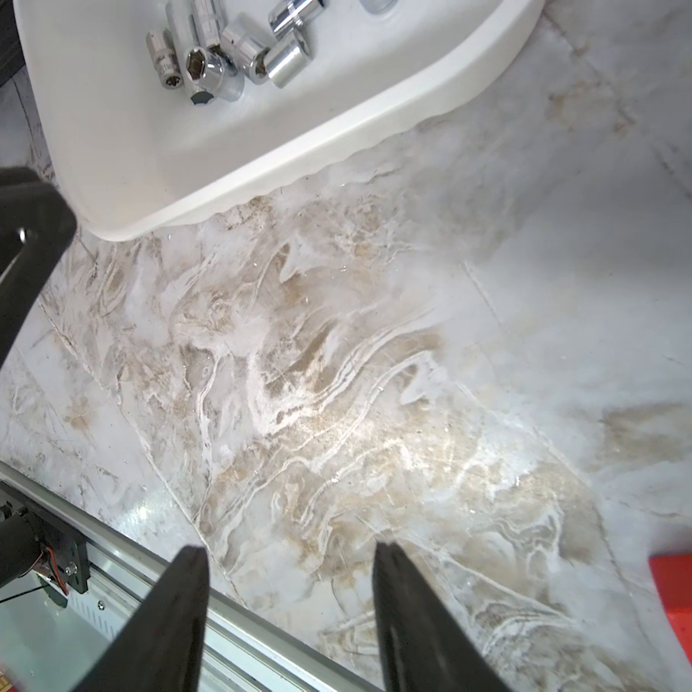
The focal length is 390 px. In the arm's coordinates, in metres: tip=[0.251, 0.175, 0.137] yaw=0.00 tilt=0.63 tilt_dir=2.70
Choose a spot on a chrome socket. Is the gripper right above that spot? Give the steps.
Chrome socket: at (290, 56)
Where the gripper would land: (429, 407)
Error right in the image ≈ -0.074 m
Error up in the image ≈ 0.158 m
Image right, in the arm's axes = (cos(yaw), sin(yaw)) = (cos(0.00), sin(0.00)) = (1.000, 0.000)
Image up, in the arm's axes = (-sin(yaw), cos(yaw)) = (0.000, 1.000)
Move = error right × image right + error up × image up = -0.074 × (1.000, 0.000) + 0.158 × (0.000, 1.000) = (-0.074, 0.158) m
New position = tip + move = (0.251, 0.175) + (-0.074, 0.158) = (0.177, 0.333) m
Distance to move = √((-0.074)² + 0.158²) = 0.174 m
Lined up (within 0.02 m)? 0.174 ≥ 0.02, so no
